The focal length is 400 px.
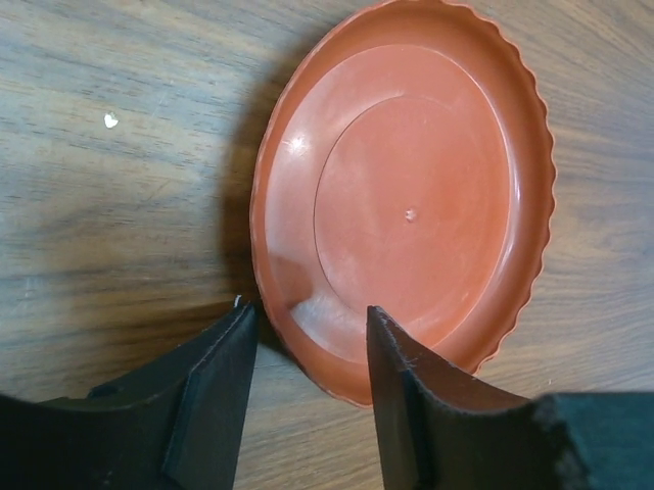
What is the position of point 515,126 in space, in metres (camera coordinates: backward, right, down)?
(-0.204, 0.094, -0.063)

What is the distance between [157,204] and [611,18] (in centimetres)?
29.5

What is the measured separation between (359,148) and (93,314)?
114 mm

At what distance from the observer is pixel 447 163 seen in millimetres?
191

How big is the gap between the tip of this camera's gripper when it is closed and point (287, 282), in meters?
0.017

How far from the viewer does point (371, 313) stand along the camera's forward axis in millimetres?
134

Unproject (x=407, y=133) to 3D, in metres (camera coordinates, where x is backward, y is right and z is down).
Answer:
(-0.176, 0.033, -0.051)

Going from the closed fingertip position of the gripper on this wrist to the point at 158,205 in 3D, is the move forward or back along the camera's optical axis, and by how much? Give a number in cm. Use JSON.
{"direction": "back", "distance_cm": 1.9}

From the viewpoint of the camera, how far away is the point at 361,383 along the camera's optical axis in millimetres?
177

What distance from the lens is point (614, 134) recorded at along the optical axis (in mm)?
277

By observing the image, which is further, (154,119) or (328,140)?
(328,140)

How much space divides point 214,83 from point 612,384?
400mm

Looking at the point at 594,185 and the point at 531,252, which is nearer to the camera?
the point at 531,252

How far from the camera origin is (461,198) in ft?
0.655

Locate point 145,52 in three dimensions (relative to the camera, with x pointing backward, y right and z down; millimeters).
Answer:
(-120, -57, -60)

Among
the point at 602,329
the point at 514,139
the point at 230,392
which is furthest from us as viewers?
the point at 602,329

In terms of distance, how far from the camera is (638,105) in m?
0.287

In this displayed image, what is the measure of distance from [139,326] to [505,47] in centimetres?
18.9

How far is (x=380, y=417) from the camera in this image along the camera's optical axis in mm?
111

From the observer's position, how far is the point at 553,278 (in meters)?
0.265

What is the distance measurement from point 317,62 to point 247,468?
0.530 ft

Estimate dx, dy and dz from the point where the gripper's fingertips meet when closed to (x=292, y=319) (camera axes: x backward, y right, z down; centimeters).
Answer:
(-1.3, -0.8, 0.4)

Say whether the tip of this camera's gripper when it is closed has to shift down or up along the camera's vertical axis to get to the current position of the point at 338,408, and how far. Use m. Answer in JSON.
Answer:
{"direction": "down", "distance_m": 0.050}

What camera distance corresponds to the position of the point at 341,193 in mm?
164

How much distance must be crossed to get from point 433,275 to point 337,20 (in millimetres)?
121

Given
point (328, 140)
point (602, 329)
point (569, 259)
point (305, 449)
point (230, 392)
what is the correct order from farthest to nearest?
point (602, 329), point (569, 259), point (305, 449), point (328, 140), point (230, 392)

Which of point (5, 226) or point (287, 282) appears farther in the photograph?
point (287, 282)
